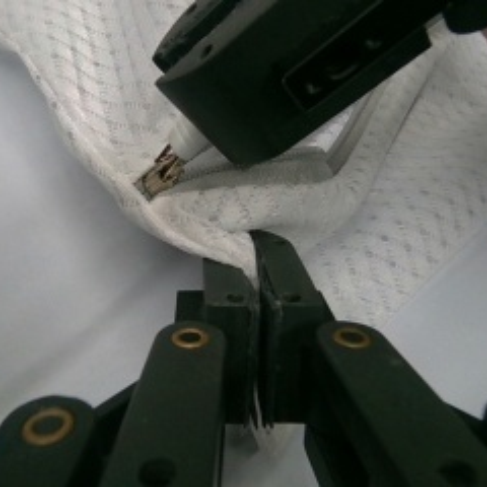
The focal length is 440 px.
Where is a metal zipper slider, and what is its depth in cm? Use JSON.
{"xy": [159, 177], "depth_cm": 8.9}
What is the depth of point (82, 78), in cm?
11.7
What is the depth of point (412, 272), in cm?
11.7
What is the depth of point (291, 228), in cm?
9.8
